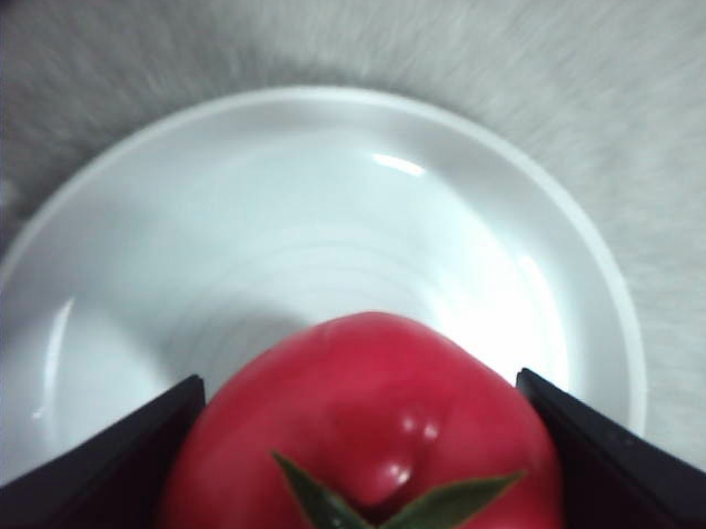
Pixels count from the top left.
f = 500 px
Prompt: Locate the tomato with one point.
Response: (366, 431)

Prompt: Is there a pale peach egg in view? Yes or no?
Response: no

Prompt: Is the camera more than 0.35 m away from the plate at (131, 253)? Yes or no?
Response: no

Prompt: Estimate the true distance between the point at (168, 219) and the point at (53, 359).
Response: 0.051 m

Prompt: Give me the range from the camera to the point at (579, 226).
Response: 0.139 m

